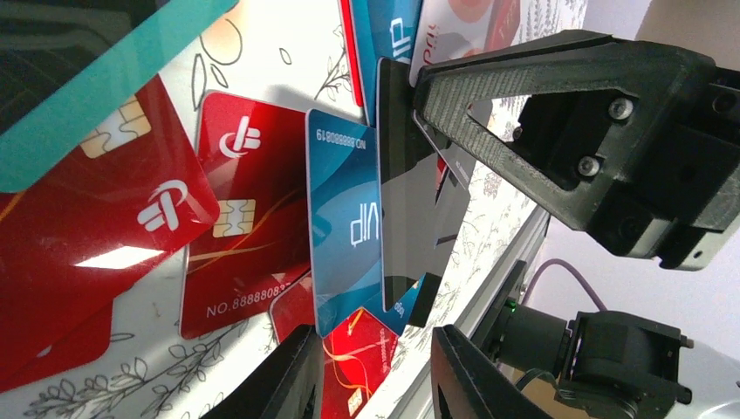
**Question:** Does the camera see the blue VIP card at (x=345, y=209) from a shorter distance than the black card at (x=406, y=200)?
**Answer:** Yes.

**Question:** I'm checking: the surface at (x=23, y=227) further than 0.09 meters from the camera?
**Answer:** No.

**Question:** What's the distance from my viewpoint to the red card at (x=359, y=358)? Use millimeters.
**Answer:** 150 millimeters.

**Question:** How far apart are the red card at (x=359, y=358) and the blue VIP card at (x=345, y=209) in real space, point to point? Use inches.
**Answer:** 3 inches.

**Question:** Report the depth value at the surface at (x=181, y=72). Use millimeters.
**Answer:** 67 millimeters.

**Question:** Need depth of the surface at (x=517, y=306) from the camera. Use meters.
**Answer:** 0.38 meters.

